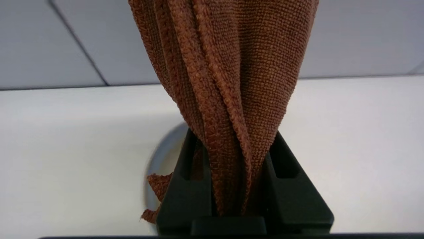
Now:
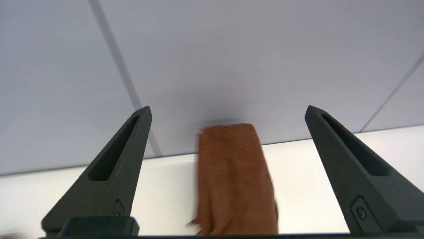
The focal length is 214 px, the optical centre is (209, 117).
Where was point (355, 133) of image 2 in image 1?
[394, 76]
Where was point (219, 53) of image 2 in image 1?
out of view
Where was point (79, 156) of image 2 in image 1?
out of view
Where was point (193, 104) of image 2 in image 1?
out of view
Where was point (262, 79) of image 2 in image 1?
out of view
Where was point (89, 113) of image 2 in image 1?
out of view
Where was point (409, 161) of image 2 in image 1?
out of view
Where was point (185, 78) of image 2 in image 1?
out of view
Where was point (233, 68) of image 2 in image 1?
out of view
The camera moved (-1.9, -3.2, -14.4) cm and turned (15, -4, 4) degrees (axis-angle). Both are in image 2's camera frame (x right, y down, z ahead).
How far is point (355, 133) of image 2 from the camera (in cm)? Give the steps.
Match in image 1: (394, 76)
Lens distortion: small
With the camera's turn undone = (394, 76) rotated by (-15, 4, -4) degrees = (415, 118)
Parallax in x = 415 - 355 = 60 px
Pixels from centre = 415 - 209 = 206 px
Depth = (focal length * move right - pixels from centre * move ahead) / parallax = (214 * (-1.9) - 206 * (-14.4)) / 60 = (-406.6 - (-2966.4)) / 60 = 2559.8 / 60 = 42.7 cm
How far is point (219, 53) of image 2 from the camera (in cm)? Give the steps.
Match in image 1: out of view, so can't triangulate
Depth by eye ≈ 25.3 cm
